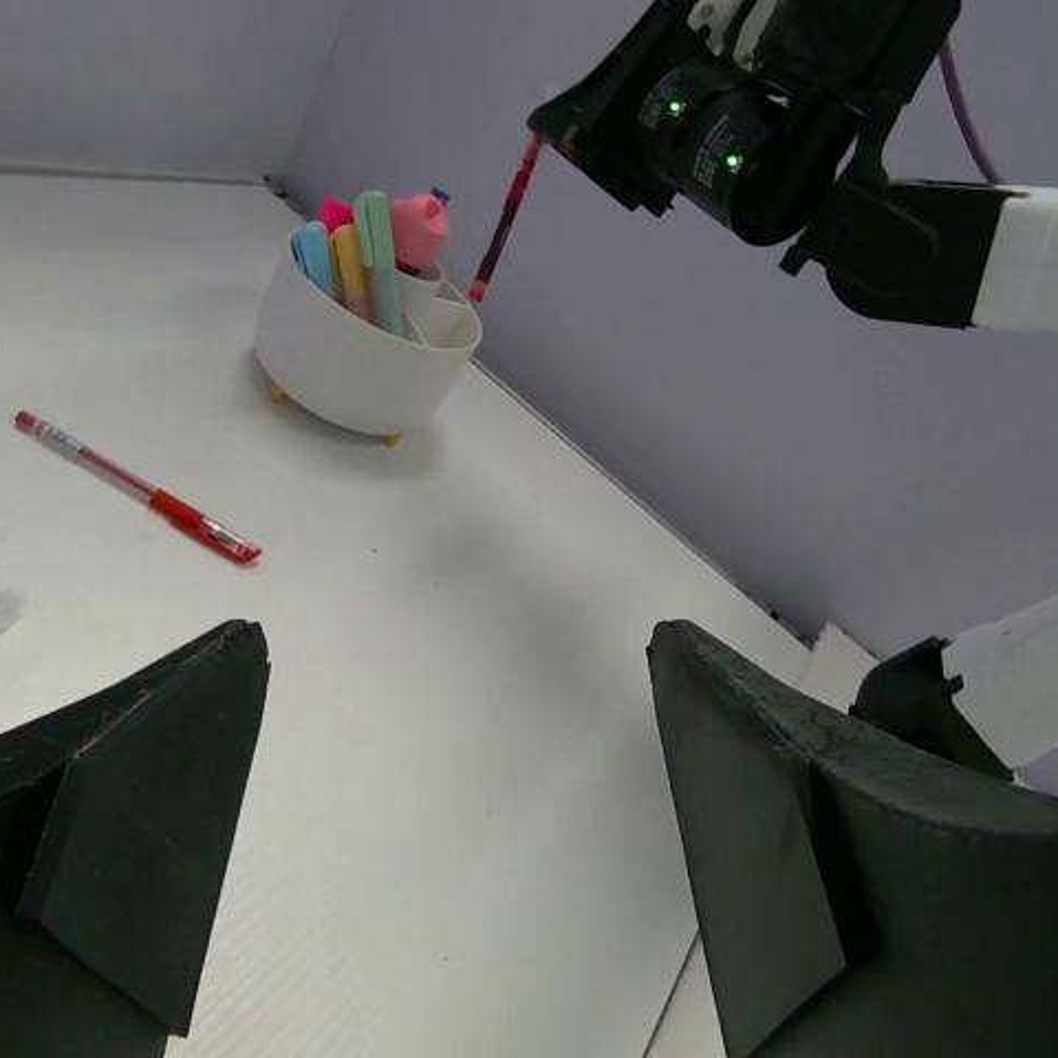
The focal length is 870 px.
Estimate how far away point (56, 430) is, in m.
0.470
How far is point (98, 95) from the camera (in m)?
0.705
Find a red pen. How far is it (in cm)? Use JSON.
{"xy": [186, 519], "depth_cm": 47.0}
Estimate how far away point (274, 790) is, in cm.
38.1
